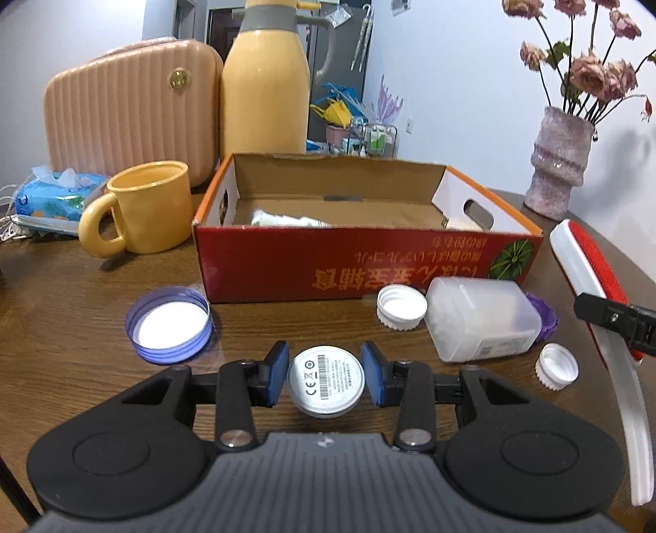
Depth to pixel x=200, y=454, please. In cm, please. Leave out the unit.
5.1
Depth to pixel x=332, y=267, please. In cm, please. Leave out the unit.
23.4
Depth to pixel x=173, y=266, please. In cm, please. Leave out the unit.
27.5
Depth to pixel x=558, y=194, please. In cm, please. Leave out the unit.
50.2
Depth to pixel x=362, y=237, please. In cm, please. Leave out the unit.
22.2
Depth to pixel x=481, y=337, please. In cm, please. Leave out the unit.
18.6
